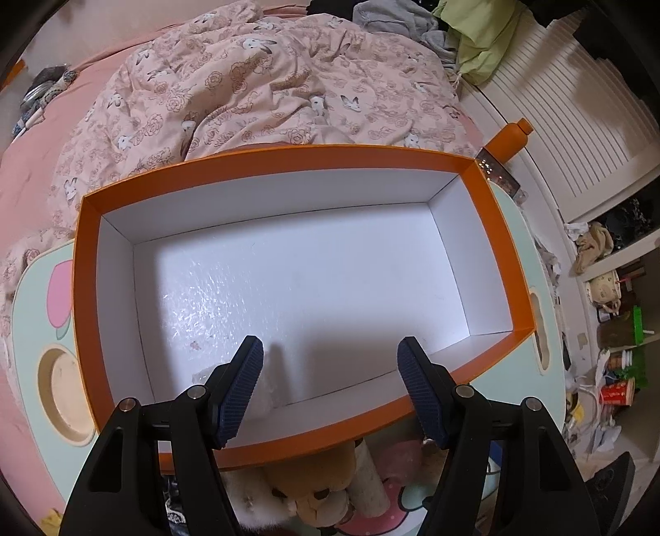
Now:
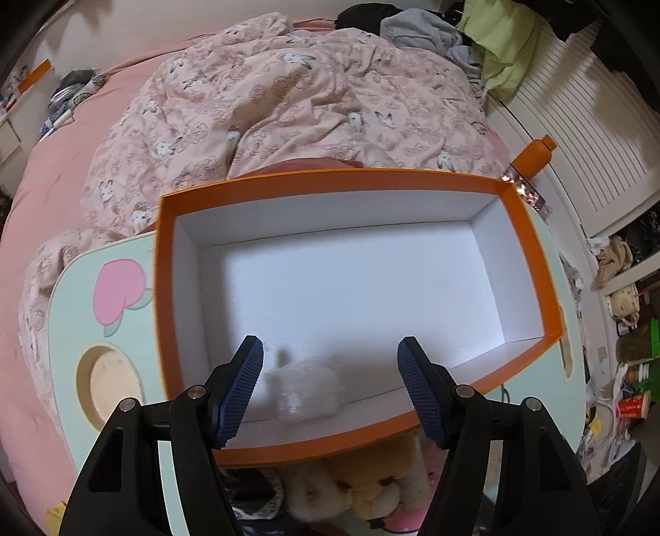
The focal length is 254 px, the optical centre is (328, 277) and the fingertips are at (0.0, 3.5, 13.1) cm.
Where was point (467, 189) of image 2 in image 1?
[425, 167]
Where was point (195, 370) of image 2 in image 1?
[125, 370]
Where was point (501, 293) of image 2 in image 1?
[465, 280]
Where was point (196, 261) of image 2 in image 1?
[131, 258]
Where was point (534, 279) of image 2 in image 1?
[500, 265]
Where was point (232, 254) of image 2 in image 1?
[168, 248]
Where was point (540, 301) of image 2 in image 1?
[508, 290]
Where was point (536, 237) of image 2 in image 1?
[502, 219]
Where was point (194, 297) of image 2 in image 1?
[126, 296]
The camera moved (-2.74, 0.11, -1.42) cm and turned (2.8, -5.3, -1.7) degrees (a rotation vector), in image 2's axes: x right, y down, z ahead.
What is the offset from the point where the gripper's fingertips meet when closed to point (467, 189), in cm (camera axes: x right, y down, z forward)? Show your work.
Same point in image 1: (425, 167)
Lens distortion: too large to triangulate
Estimated depth ≈ 16.0 cm
Right of the camera ≈ 10.3 cm
Down from the camera ≈ -6.5 cm
Offset = (right, down, depth) − fingertips = (10.3, -6.5, 16.0) − (0.0, 3.5, 13.1) = (10.3, -10.0, 2.9) cm
Would closing now pinch that exact spot? no
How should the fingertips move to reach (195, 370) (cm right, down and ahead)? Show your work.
Same point in image 1: (125, 370)
Lens distortion: too large to triangulate
Estimated depth ≈ 11.6 cm
Right of the camera ≈ -7.1 cm
Down from the camera ≈ 5.0 cm
Offset = (right, down, depth) − fingertips = (-7.1, 5.0, 11.6) − (0.0, 3.5, 13.1) = (-7.1, 1.5, -1.5) cm
Would closing now pinch that exact spot? no
